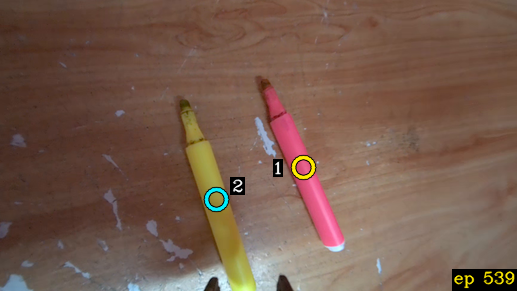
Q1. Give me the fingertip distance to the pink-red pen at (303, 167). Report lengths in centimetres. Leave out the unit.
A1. 8.0

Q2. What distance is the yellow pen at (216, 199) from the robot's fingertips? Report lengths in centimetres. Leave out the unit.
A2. 4.7

